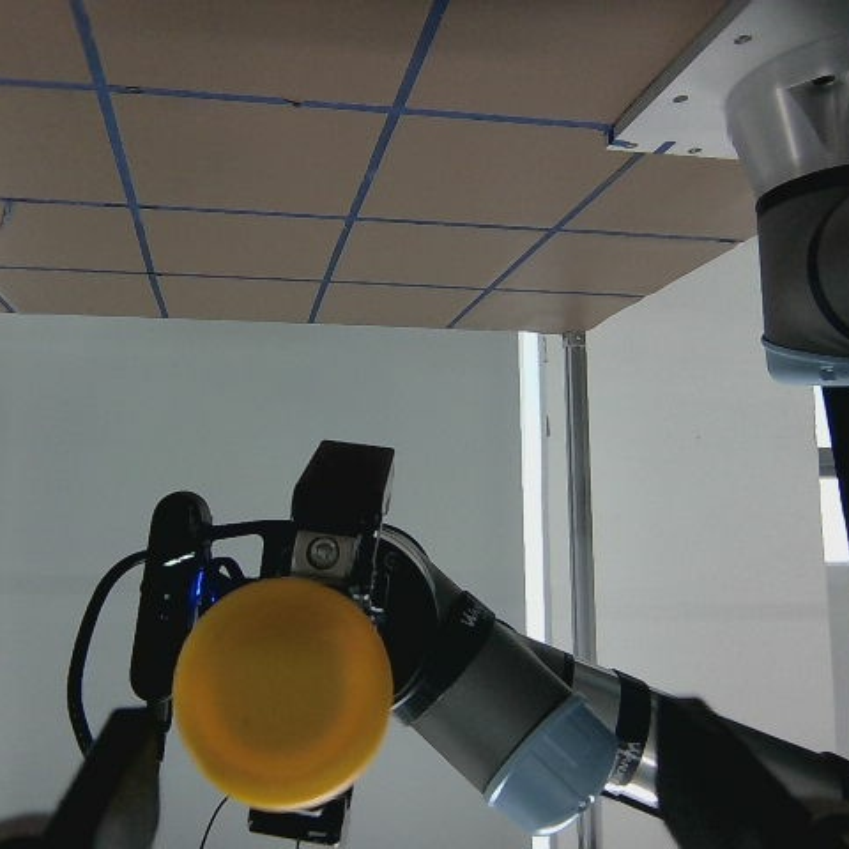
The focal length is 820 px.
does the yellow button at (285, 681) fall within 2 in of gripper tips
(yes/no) yes
